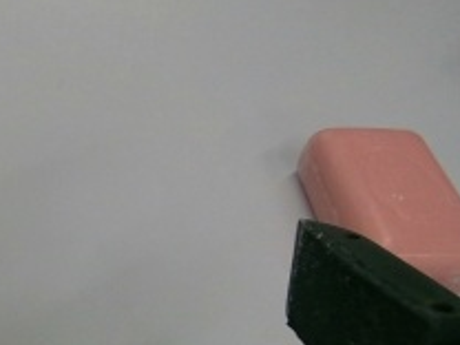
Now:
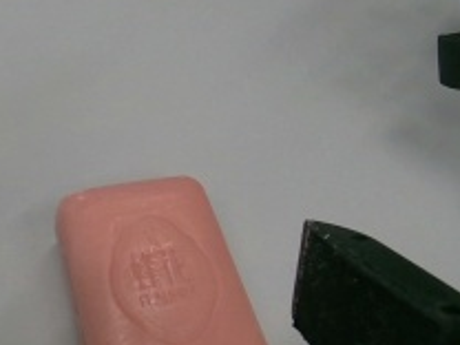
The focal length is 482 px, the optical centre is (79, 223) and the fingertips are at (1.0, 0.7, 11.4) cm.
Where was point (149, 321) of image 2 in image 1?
[396, 209]
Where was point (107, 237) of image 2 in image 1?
[357, 156]
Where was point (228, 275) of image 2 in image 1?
[450, 192]
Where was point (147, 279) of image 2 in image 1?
[389, 185]
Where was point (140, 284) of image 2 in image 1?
[385, 186]
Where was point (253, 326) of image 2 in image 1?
out of view
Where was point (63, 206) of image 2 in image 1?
[318, 136]
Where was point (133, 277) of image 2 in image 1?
[380, 182]
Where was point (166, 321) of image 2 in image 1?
[408, 211]
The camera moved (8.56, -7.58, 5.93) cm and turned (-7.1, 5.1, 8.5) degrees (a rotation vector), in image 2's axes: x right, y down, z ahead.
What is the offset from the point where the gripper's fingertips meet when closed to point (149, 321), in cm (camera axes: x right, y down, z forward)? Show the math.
Match in image 1: (396, 209)
Lens distortion: small
Corrected for the turn = (396, 209) rotated by (7.1, -5.1, -8.5) degrees = (333, 109)
Shift in y = 109 - 321 = -212 px
Pixels from centre = 109 - 223 = -114 px
Depth = (focal length · move down - pixels from centre · move ahead) / shift = (482 · (-7.58) - (-114) · 5.93) / (-212) = (-3653.56 - (-676.02)) / (-212) = -2977.54 / (-212) = 14.0 cm
Right of the camera = (x - centre x) · depth / focal length = (149 - 79) · 14.0 / 482 = 2.0 cm
Down from the camera = (y - centre y) · depth / focal length = (321 - 223) · 14.0 / 482 = 2.8 cm
Offset = (right, down, depth) - fingertips = (2.0, 2.8, 14.0) - (1.0, 0.7, 11.4) = (1.0, 2.1, 2.6) cm
Would the fingertips close on that exact spot? no
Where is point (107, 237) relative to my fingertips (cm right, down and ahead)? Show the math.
Match in image 1: (357, 156)
Lens distortion: small
Corrected for the turn = (357, 156) rotated by (7.1, -5.1, -8.5) degrees = (293, 61)
Shift in x = 293 - 107 = 186 px
Pixels from centre = 293 - 79 = 214 px
Depth = (focal length · move right - pixels from centre · move ahead) / shift = (482 · 8.56 - 214 · 5.93) / 186 = (4125.92 - 1269.02) / 186 = 2856.9 / 186 = 15.4 cm
Right of the camera = (x - centre x) · depth / focal length = (107 - 79) · 15.4 / 482 = 0.9 cm
Down from the camera = (y - centre y) · depth / focal length = (237 - 223) · 15.4 / 482 = 0.4 cm
Offset = (right, down, depth) - fingertips = (0.9, 0.4, 15.4) - (1.0, 0.7, 11.4) = (-0.1, -0.3, 4.0) cm
Would the fingertips close on that exact spot? no
